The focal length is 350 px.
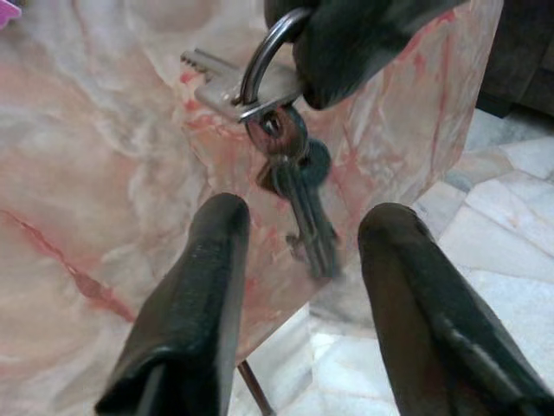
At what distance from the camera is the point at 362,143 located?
1.587 feet

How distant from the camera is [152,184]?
11.68 inches

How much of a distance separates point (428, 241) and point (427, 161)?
2.141 feet

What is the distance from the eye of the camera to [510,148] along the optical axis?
108.7cm

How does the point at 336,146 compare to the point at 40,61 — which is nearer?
the point at 40,61

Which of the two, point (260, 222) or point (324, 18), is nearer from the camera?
point (324, 18)

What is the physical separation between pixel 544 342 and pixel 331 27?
964 millimetres

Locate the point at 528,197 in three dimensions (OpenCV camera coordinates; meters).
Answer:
(0.720, -0.035, 0.978)

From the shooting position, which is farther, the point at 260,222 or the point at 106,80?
the point at 260,222

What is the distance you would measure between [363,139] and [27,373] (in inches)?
17.78

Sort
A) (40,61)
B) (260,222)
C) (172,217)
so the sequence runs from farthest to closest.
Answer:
(260,222) > (172,217) > (40,61)

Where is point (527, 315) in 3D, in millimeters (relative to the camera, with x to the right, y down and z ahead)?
(586, 247, 800)

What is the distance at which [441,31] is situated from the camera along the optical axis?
0.48 meters

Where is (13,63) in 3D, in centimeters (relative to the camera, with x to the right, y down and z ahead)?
(-14.9, -8.3, 19.8)

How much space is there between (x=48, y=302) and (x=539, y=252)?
105.2 cm

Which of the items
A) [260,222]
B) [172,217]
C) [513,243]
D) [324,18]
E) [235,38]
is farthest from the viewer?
[513,243]

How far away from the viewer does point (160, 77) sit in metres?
0.26

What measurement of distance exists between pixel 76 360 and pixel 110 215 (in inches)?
6.36

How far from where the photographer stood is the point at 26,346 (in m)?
0.29

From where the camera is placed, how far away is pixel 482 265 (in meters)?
0.88

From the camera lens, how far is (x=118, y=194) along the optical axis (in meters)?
0.28

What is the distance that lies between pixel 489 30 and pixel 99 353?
28.97 inches

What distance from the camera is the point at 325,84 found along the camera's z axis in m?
0.08
